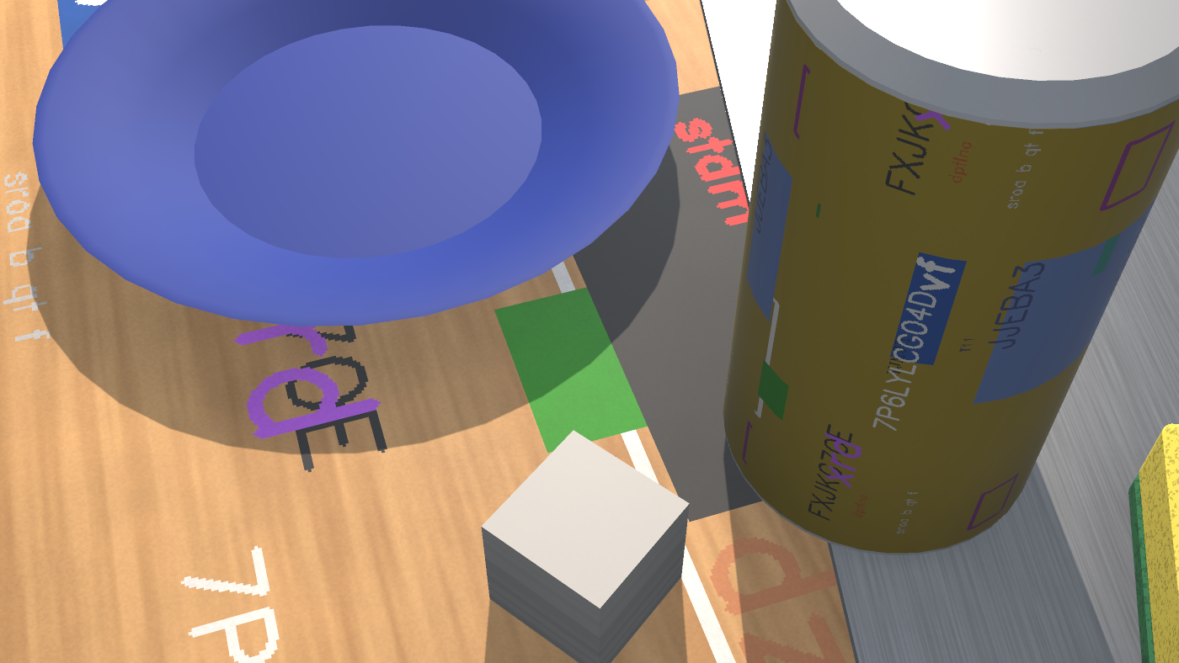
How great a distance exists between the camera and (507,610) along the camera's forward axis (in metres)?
0.266

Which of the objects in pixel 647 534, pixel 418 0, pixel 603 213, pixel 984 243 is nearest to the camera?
pixel 984 243

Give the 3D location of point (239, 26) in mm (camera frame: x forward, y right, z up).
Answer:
(372, -98, 85)

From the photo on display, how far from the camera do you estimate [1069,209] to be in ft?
0.634

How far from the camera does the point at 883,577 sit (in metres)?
0.268

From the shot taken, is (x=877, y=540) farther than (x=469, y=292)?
No

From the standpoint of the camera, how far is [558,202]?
32.4 centimetres

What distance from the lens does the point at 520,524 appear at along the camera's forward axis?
247mm

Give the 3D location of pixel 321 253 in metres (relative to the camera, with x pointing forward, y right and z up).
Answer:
(0.323, -0.065, 0.019)

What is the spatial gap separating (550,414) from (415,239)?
61 millimetres

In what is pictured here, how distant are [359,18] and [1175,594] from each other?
26.0 cm

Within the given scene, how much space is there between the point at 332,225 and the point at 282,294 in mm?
35

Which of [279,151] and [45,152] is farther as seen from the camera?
[279,151]

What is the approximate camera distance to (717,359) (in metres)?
0.308

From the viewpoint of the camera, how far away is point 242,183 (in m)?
0.339

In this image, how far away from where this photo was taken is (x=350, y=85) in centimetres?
36.4

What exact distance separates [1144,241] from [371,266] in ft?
0.621
